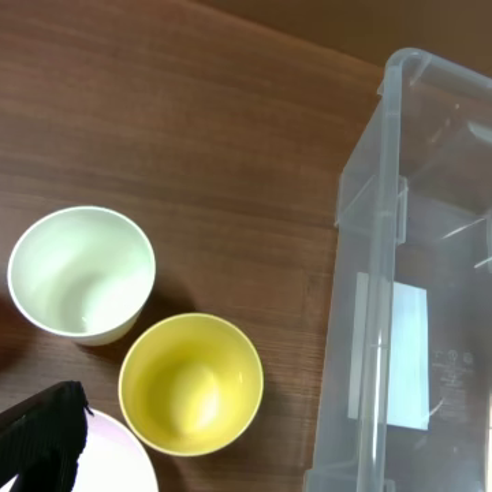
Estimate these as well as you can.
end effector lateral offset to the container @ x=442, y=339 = 12.3 cm right.
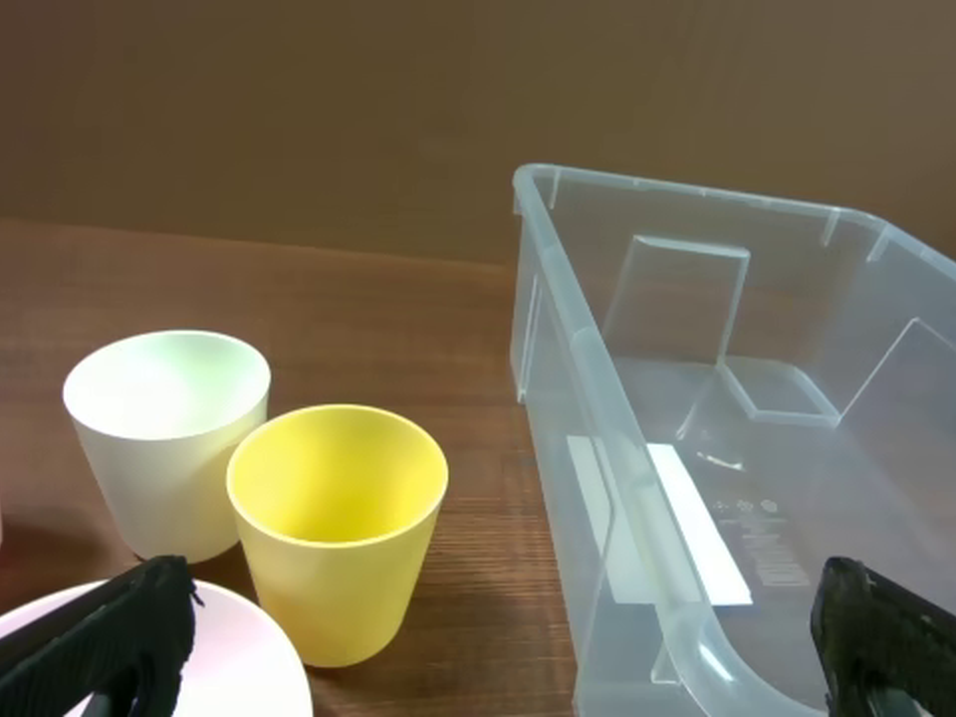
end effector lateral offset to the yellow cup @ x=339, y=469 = 6.9 cm left.
